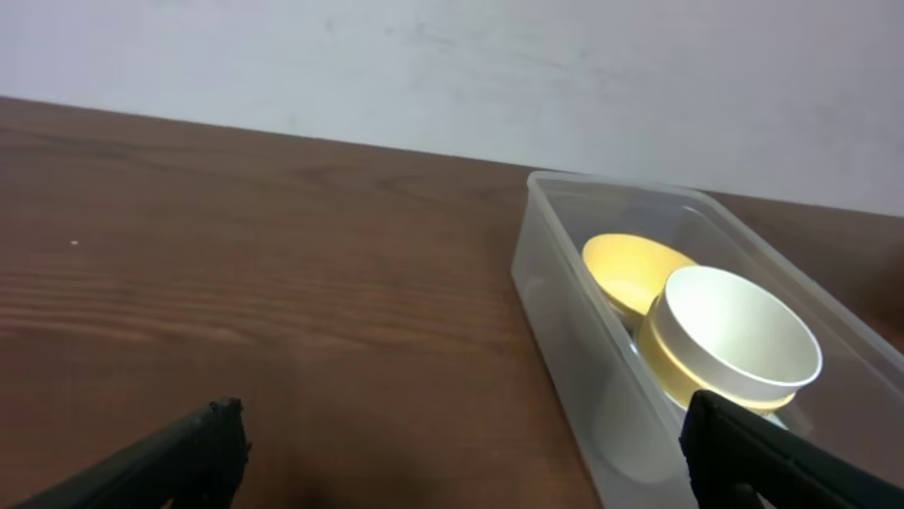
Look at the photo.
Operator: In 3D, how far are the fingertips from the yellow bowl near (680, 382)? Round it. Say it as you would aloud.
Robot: Sixteen centimetres
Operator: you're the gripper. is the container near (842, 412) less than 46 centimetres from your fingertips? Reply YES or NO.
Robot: YES
